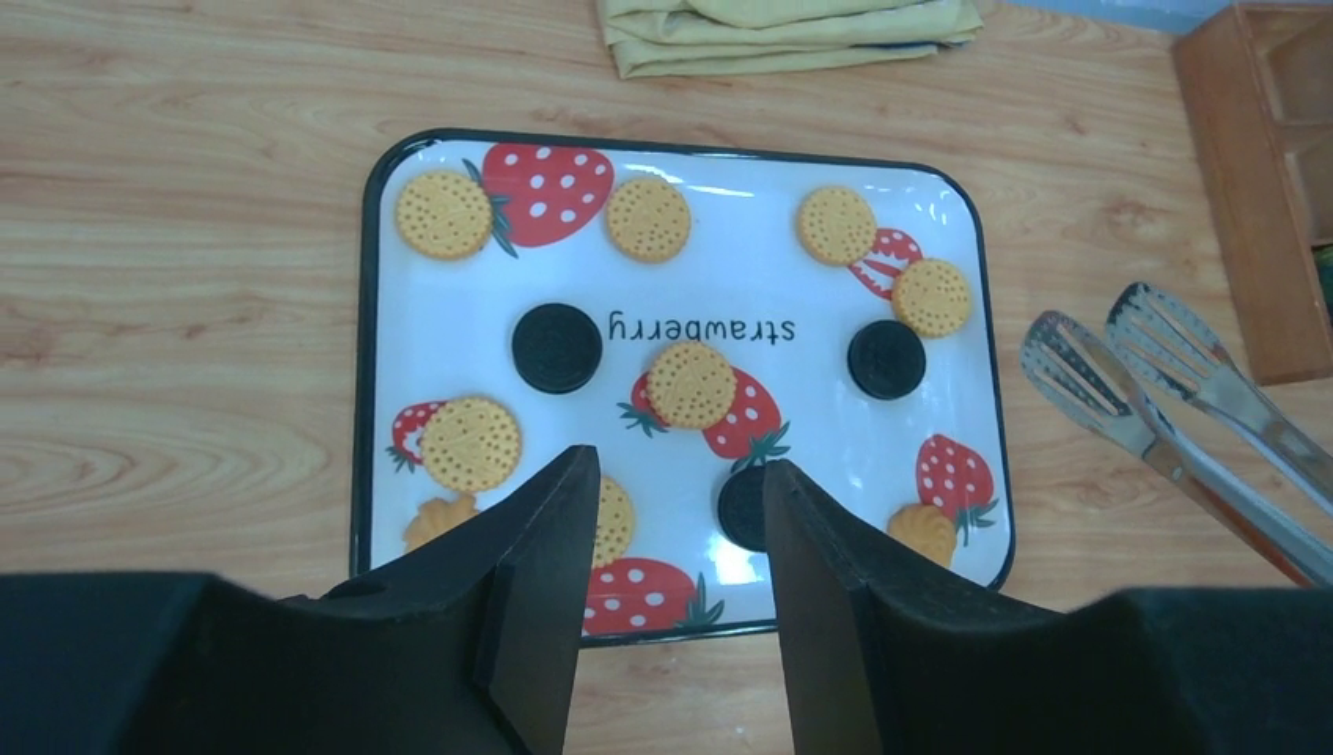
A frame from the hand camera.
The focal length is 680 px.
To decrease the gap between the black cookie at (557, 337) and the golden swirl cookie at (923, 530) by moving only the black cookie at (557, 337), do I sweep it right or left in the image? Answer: right
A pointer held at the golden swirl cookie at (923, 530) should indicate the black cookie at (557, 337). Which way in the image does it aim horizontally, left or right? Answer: left
